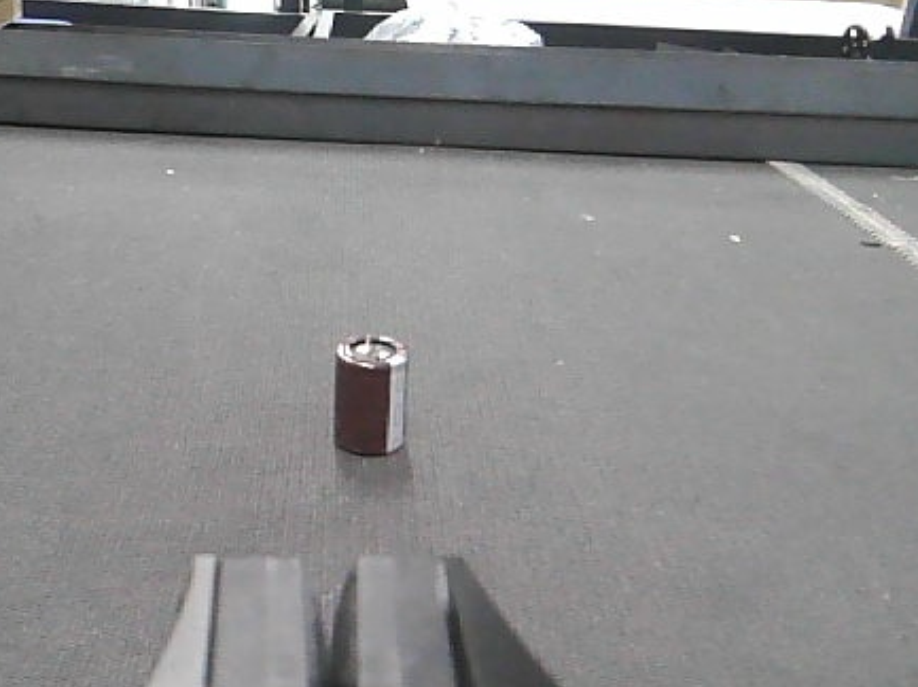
What is the distance between the camera and the cylindrical capacitor near x=372, y=397 in centimetres?
The camera is 42.2 centimetres from the cylindrical capacitor near x=372, y=397.
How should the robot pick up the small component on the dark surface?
Grip its sides gently, avoiding the terminals.
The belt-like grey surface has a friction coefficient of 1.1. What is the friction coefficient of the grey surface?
The grey surface has a friction coefficient of 1.1.
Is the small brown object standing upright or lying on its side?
Standing upright.
Grasp planning: width of the cylindrical capacitor near x=372, y=397 in centimetres?
That'd be about 2.9 centimetres.
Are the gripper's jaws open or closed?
The gripper's jaws are closed or very nearly so.
What's your best estimate of how long the cylindrical capacitor near x=372, y=397 is in centimetres?
Probably 4.9 centimetres.
